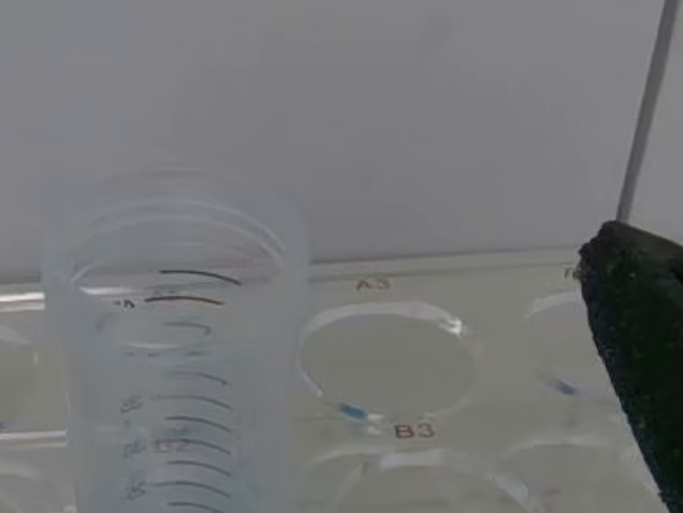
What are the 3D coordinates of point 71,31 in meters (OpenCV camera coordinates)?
(-0.067, -0.057, 0.273)

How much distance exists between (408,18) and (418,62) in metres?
0.013

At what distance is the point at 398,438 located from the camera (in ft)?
0.896

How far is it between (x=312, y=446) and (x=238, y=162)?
81 millimetres

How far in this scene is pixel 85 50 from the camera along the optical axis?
277 mm

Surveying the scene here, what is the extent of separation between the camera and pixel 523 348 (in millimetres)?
299

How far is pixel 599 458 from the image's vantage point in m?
0.272

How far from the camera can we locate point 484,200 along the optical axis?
1.079 feet

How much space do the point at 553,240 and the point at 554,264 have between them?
0.014 metres

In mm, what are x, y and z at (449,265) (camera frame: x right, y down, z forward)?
(27, 3, 323)

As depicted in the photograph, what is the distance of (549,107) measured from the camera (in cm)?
31.6

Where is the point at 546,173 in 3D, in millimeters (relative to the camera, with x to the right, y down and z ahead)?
(53, -23, 328)

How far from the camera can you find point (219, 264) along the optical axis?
316mm

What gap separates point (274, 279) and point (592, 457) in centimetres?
9.4

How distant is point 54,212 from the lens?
30.3cm

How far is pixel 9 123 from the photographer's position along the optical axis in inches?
11.24
